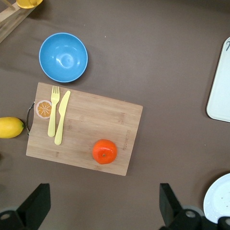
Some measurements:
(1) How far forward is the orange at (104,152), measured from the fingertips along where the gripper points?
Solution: 370 millimetres in the pointing direction.
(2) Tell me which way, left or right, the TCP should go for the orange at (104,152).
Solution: That's left.
